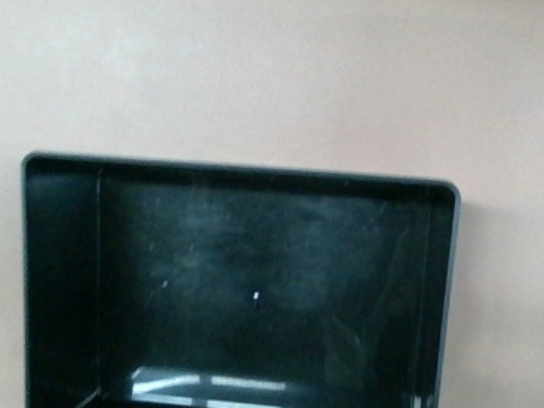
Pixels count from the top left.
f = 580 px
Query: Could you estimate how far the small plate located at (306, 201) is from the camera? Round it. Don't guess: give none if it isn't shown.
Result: none
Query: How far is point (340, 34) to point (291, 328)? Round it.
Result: 26 cm.
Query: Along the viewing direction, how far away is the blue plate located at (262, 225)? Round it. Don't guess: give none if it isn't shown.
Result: none
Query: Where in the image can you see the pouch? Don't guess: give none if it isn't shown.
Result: none
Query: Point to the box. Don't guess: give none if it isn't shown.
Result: (236, 322)
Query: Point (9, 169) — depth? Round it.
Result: 56 cm.
